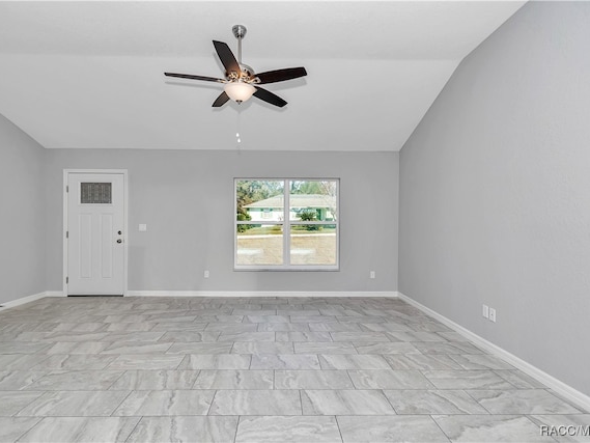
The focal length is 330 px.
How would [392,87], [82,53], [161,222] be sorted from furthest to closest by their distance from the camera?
[161,222], [392,87], [82,53]

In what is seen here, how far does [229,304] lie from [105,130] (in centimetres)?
329

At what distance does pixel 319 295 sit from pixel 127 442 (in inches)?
159

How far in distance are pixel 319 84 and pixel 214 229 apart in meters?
2.88

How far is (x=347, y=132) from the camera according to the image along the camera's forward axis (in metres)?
5.18

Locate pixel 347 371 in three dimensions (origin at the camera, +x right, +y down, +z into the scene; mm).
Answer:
(430, 1231, 2720)

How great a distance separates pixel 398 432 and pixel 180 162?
16.2 feet

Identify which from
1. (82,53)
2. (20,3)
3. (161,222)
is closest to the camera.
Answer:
(20,3)

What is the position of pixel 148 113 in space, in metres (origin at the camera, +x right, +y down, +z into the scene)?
(-2.10, -1.54, 4.66)

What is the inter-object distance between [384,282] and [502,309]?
2.68 m

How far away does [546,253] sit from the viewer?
257cm

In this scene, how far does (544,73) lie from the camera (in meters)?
2.60

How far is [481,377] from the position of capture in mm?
2662

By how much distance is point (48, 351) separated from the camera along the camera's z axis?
10.1 feet

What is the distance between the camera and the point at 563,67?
7.98ft

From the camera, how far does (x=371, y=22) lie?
3119mm

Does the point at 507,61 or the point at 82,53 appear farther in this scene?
the point at 82,53

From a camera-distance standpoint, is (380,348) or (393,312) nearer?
(380,348)

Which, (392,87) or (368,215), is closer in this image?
(392,87)

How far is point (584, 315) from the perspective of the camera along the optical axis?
7.42 ft

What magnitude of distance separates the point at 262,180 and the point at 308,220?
1.06 meters

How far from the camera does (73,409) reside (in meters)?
2.11

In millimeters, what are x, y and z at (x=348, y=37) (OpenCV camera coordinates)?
(541, -1855, 3356)
